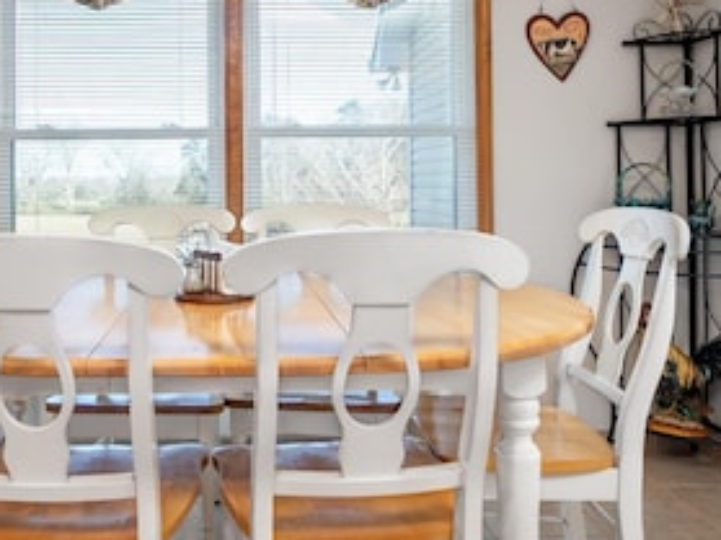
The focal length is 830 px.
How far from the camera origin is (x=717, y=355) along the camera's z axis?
10.1ft

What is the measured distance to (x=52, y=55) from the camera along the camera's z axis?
2.96 metres

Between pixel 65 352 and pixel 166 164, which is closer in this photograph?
pixel 65 352

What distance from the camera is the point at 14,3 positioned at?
114 inches

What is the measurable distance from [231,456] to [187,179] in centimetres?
159

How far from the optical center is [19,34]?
9.59 ft

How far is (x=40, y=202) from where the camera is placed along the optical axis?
9.96 feet

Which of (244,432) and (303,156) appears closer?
(244,432)

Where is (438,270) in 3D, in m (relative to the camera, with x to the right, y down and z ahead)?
(0.11, 0.00, 1.34)

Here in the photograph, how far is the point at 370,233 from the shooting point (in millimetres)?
1297

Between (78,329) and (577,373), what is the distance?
1239mm

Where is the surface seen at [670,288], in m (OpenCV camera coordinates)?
(0.62, 0.03, 1.83)

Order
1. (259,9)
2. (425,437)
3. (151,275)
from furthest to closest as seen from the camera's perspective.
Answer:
(259,9)
(425,437)
(151,275)

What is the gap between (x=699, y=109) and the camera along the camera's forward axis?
322cm

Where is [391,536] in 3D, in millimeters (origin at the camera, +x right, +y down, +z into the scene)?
(43, 448, 1496)

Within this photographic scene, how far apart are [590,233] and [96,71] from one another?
1.87 m

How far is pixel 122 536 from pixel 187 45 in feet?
6.88

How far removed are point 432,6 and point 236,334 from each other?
2060 mm

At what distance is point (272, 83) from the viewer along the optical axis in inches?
122

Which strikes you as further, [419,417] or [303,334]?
[419,417]

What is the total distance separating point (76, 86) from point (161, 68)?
0.33m

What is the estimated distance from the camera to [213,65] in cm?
306

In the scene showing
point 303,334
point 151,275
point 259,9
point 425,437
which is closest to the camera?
point 151,275
